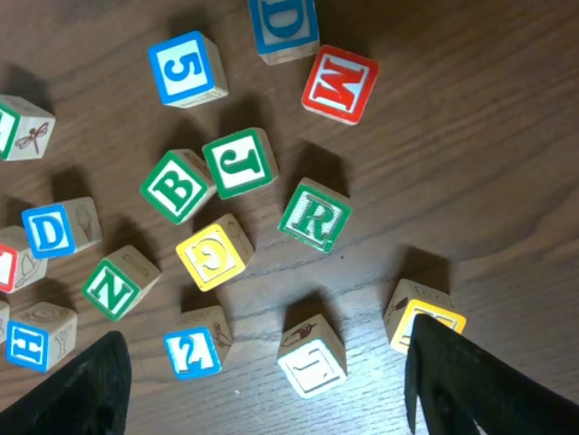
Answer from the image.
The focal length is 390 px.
Pixel [104, 98] is at a depth of 232 mm.
Looking at pixel [202, 74] and pixel [338, 392], the one further back is pixel [338, 392].
The scene depth at pixel [502, 96] is 213 mm.
The Euclidean distance from pixel [265, 201] to pixel [202, 74] measures 80 mm.
The distance from the camera to pixel [265, 201] is 235 mm.
Relative to the camera, pixel [7, 129] sits at a depth of 210 mm.
Relative to the camera, pixel [286, 174] sits at a depth of 231 mm.
